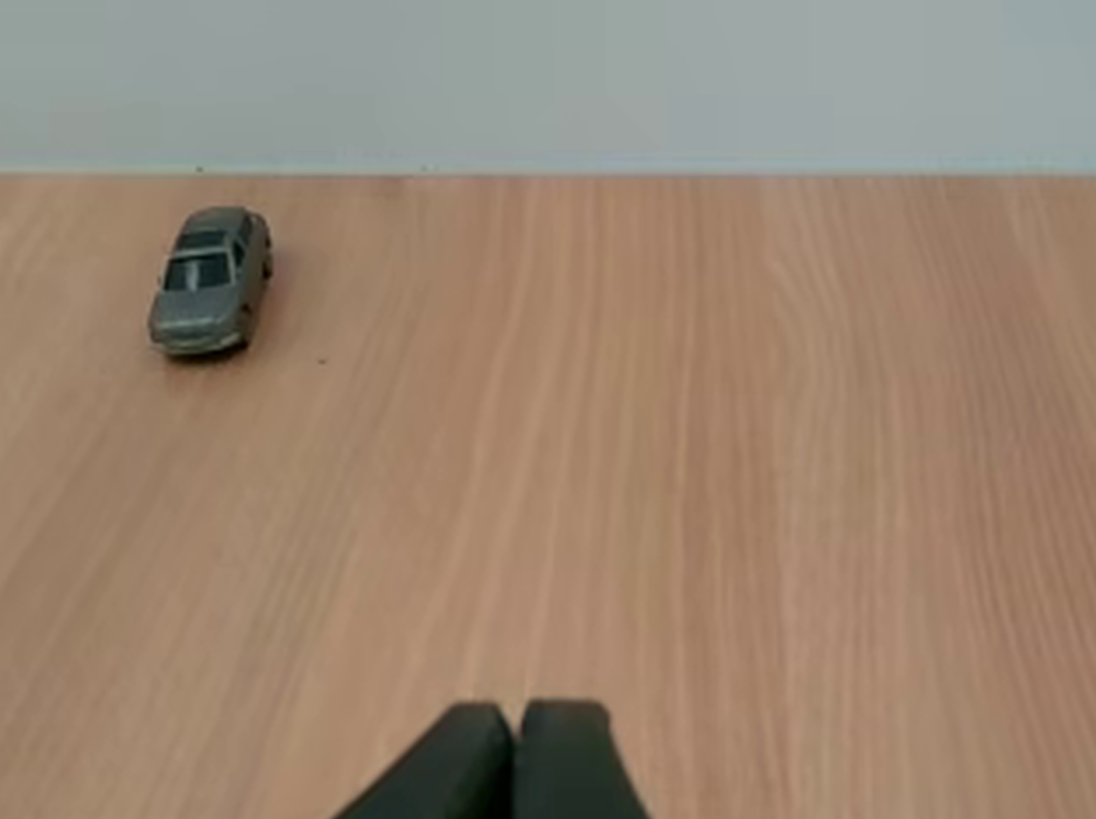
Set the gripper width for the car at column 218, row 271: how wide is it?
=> About 2.8 cm across.
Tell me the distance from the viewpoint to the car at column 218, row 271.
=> It's 39.7 cm away.
